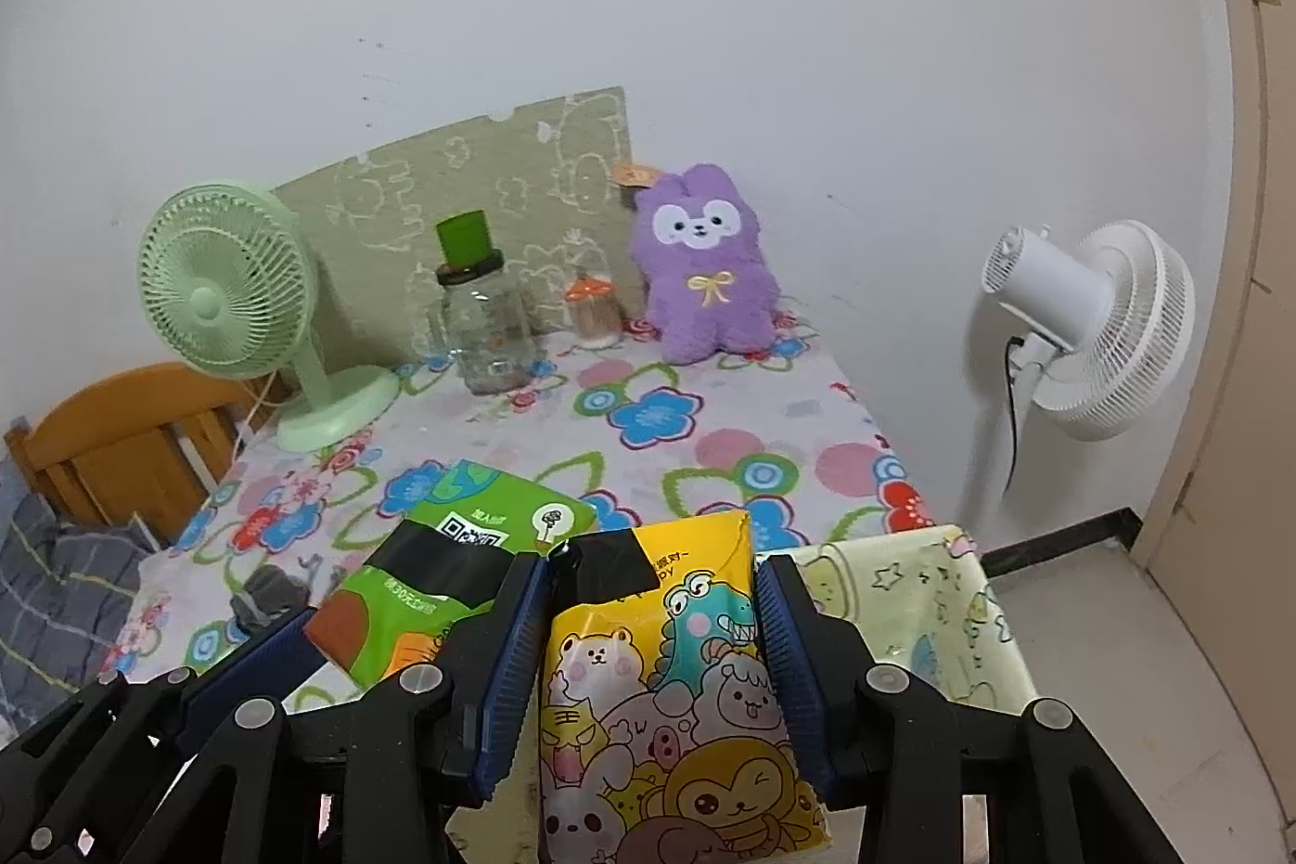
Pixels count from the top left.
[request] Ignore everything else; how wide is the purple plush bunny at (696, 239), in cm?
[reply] 12.0 cm or so.
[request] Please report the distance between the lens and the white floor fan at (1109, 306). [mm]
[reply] The camera is 496 mm from the white floor fan at (1109, 306).
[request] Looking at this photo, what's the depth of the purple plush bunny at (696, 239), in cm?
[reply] Estimated at 55.2 cm.
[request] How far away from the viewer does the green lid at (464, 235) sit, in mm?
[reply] 513 mm or so.
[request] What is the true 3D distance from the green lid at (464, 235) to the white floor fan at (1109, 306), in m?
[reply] That's roughly 0.713 m.
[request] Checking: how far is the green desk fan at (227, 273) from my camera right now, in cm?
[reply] It's 40.7 cm away.
